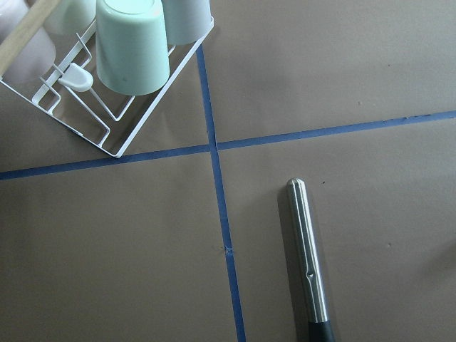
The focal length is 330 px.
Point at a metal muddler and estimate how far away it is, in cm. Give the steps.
Location: (320, 330)
Opposite edges: (299, 262), (318, 259)
Size in pixels = √((318 - 299)² + (262 - 259)²) = 19 px
True size ≈ 2.3 cm
Distance from the camera = focal length × true size / size in pixels = 330 × 2.3 / 19 = 39.9 cm
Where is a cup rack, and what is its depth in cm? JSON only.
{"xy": [121, 121], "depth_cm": 43.1}
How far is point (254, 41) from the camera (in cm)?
45.7
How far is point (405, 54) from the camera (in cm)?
46.5
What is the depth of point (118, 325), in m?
0.399
